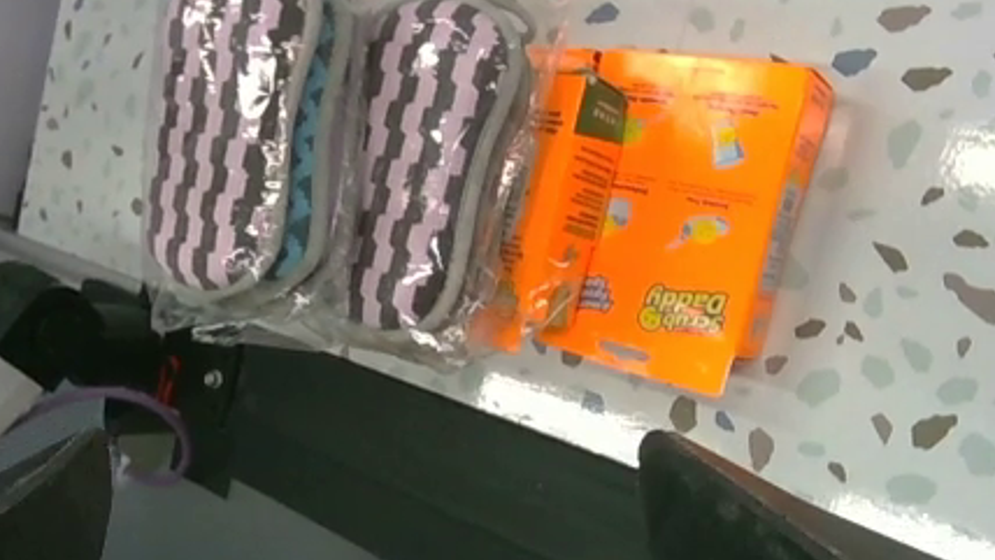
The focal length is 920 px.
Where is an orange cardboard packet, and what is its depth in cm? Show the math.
Pixel: (721, 131)
Endpoints: (657, 380), (720, 58)
Size in the image = sqrt((720 - 657)^2 + (380 - 58)^2) = 328 px
Real size ≈ 15.2 cm
Depth = focal length * real size / size in the image = 920 * 15.2 / 328 = 42.6 cm
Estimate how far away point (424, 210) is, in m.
0.394
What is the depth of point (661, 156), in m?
0.435
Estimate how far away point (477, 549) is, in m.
0.534
